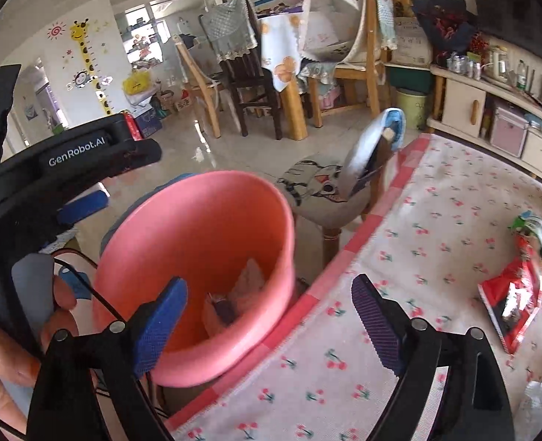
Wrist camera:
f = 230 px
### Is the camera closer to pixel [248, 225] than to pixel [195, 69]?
yes

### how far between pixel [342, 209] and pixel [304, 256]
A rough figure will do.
approx. 29 centimetres

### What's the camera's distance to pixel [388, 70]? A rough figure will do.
approx. 105 centimetres

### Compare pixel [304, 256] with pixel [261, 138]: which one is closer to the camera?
pixel [304, 256]

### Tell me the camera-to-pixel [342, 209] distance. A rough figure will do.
approx. 49 centimetres

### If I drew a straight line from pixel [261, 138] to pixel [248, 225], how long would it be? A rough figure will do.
approx. 133 centimetres

